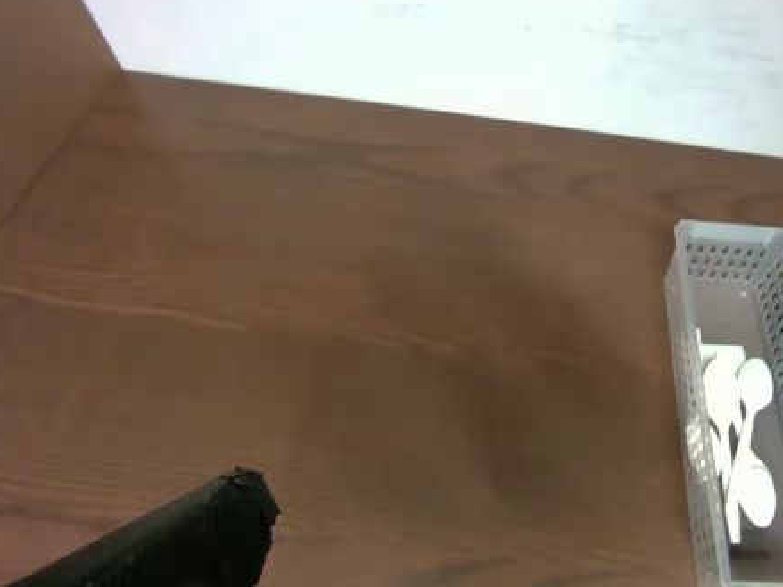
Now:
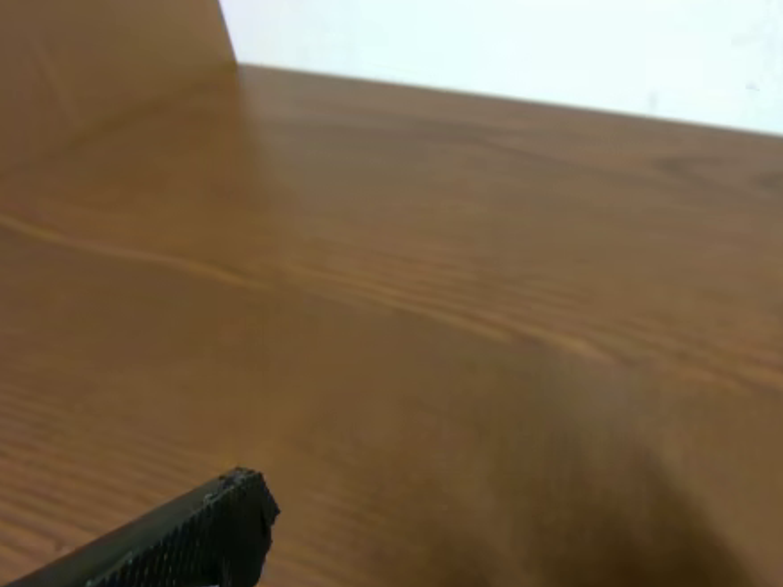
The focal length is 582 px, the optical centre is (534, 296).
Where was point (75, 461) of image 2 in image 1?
[173, 465]
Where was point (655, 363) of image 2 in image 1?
[491, 353]
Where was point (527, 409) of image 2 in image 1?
[420, 395]
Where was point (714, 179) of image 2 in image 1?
[536, 186]
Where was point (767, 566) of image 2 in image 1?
[541, 463]
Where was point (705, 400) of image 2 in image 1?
[517, 375]
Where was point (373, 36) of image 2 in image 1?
[251, 54]
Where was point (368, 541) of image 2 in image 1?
[348, 482]
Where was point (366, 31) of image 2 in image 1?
[244, 50]
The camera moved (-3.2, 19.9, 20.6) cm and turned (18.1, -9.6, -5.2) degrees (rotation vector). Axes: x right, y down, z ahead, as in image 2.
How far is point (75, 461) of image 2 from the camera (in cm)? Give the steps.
In image 1: (173, 465)
Lens distortion: small
With the camera's turn undone = (173, 465) rotated by (-18.1, 9.6, 5.2) degrees = (235, 631)
Shift in y = 631 − 461 = 170 px
Pixels from centre = 631 − 296 = 335 px
Depth = (focal length × move down − pixels from centre × move ahead) ÷ shift = (582 × 19.9 − 335 × 20.6) ÷ 170 = (11581.8 − 6901) ÷ 170 = 4680.8 ÷ 170 = 27.5 cm
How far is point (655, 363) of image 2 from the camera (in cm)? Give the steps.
In image 1: (491, 353)
Lens distortion: small
With the camera's turn undone = (491, 353) rotated by (-18.1, 9.6, 5.2) degrees = (576, 552)
Shift in y = 552 − 363 = 189 px
Pixels from centre = 552 − 296 = 256 px
Depth = (focal length × move down − pixels from centre × move ahead) ÷ shift = (582 × 19.9 − 256 × 20.6) ÷ 189 = (11581.8 − 5273.6) ÷ 189 = 6308.2 ÷ 189 = 33.4 cm
